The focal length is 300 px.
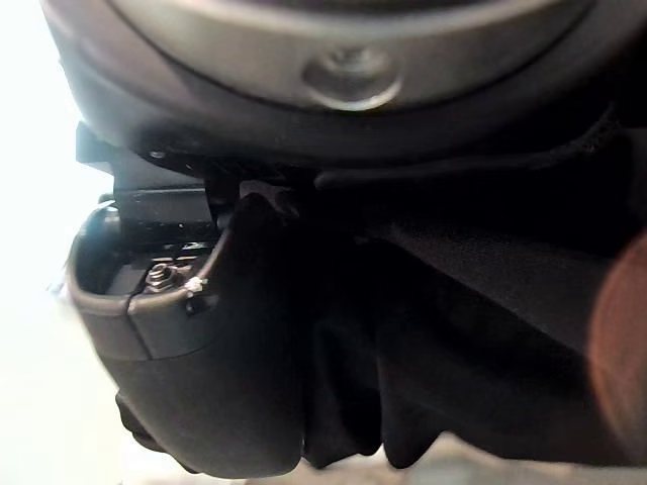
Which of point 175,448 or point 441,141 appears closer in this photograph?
point 441,141

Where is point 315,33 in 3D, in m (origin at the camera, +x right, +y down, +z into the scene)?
(-0.002, -0.027, 0.039)

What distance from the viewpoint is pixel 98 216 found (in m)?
0.060

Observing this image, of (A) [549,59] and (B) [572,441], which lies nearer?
(A) [549,59]

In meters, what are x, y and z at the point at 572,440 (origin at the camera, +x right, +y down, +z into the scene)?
(0.049, 0.039, 0.061)

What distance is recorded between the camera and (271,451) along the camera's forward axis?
0.076 metres

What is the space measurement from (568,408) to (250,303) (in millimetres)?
67

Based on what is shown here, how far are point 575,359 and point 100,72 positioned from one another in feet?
0.298

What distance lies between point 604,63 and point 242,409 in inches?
3.27

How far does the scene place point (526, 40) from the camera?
0.114 ft

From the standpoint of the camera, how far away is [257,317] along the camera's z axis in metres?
0.063

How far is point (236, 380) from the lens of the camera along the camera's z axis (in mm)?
61

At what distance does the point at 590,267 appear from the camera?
0.051m

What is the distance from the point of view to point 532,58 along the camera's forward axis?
0.118ft

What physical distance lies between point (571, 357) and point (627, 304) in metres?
0.015

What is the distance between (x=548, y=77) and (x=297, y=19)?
0.031 m

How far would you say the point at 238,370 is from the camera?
0.199 ft

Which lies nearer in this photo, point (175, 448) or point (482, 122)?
point (482, 122)

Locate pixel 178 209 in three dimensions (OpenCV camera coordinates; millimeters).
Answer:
(-28, -7, 56)

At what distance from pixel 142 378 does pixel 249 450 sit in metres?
0.032

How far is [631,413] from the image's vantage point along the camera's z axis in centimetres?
5.9
